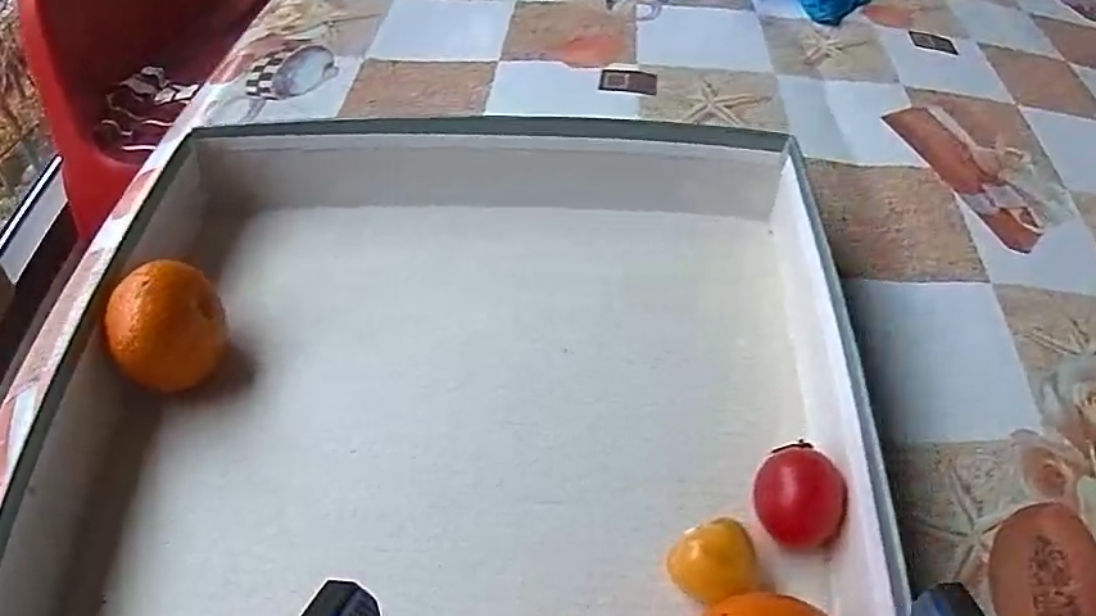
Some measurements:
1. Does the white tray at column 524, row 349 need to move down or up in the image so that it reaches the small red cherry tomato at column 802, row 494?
down
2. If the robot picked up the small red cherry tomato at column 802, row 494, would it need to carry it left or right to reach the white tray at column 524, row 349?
left
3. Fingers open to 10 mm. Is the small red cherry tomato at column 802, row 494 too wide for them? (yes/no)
yes
